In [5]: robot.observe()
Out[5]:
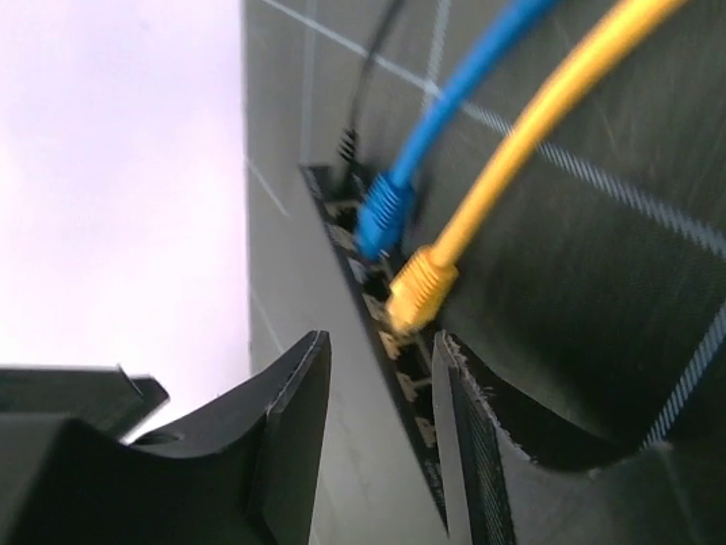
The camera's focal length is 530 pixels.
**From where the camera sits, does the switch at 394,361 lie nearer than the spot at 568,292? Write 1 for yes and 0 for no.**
0

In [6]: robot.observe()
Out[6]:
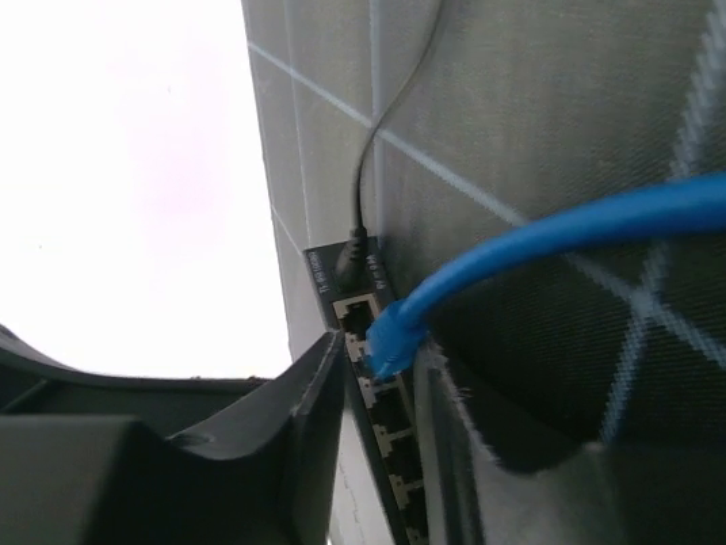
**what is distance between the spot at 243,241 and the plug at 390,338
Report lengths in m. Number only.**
0.338

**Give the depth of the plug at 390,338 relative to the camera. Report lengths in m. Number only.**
0.134

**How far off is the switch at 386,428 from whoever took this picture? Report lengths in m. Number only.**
0.149

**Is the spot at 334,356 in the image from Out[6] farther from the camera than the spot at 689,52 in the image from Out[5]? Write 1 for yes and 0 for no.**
1

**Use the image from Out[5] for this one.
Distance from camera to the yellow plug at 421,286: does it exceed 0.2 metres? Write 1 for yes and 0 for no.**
0

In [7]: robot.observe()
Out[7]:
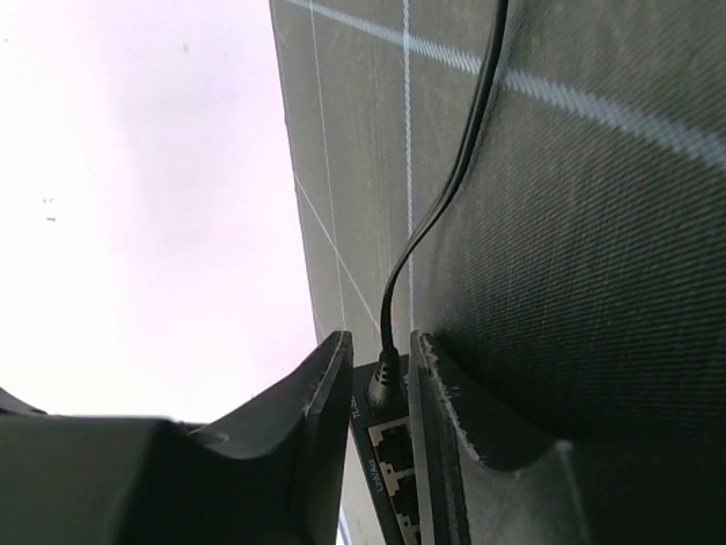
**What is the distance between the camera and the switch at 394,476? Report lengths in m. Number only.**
0.144

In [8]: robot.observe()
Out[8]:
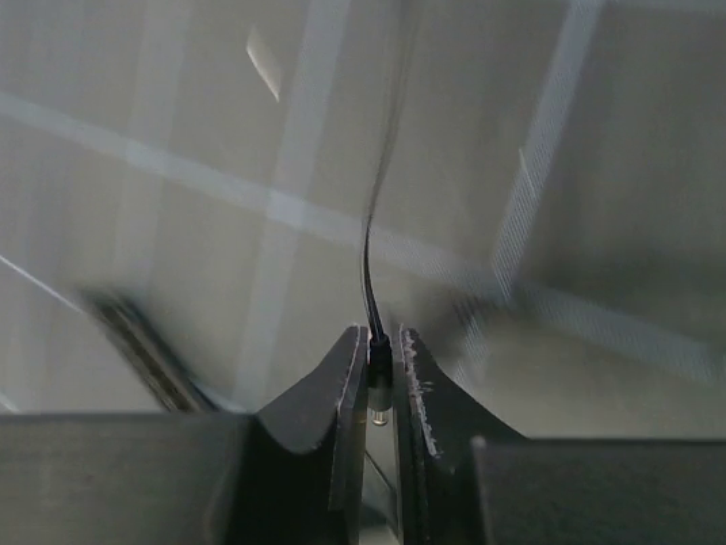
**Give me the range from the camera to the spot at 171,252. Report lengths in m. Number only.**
0.292

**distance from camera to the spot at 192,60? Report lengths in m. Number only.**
0.272

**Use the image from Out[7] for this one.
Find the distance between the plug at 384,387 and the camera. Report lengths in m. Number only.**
0.155

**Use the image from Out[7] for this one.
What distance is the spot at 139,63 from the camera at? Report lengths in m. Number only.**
0.348

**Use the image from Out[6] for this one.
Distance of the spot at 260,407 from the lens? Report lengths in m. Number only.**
0.092

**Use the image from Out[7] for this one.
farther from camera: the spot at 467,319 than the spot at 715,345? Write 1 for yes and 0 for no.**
1

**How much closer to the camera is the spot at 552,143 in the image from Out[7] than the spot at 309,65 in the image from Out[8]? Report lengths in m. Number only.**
0.157

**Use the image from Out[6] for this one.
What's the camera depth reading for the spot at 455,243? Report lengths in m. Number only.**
0.124

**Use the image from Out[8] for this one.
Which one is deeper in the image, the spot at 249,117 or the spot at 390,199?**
spot at 249,117

